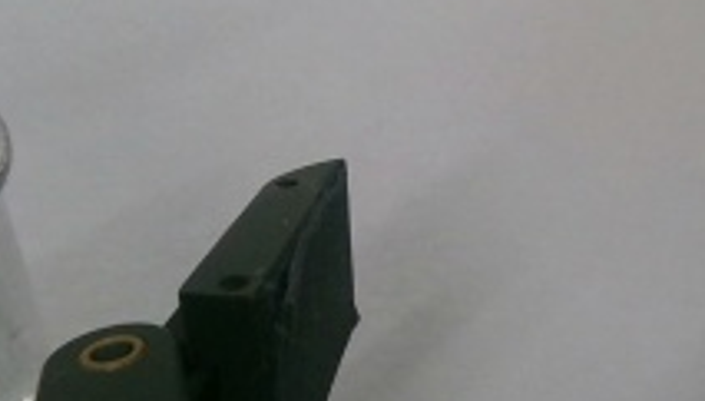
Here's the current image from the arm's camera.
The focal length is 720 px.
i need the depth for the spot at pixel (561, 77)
It's about 199 mm away.
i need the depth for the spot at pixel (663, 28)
It's about 219 mm away.
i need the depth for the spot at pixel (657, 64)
It's about 211 mm away.
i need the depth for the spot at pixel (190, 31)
It's about 184 mm away.
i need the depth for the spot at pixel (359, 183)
It's about 171 mm away.
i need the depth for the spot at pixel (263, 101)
It's about 177 mm away.
